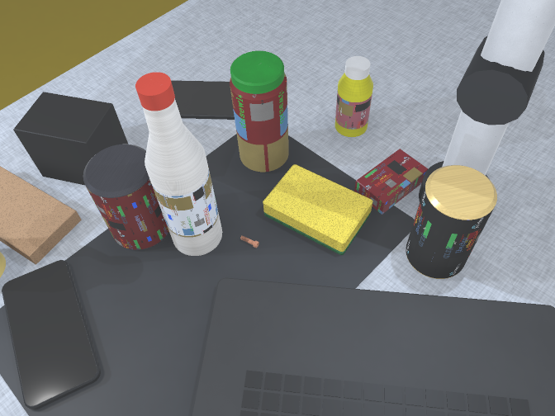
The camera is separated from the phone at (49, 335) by 0.536 m.
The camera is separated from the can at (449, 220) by 0.481 m.
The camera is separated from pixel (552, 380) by 0.489 m.
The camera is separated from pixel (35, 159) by 0.650 m.
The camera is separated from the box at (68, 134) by 0.599 m.
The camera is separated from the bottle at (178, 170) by 0.480 m.
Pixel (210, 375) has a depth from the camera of 0.502 m.
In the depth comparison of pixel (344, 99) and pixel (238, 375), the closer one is pixel (238, 375).
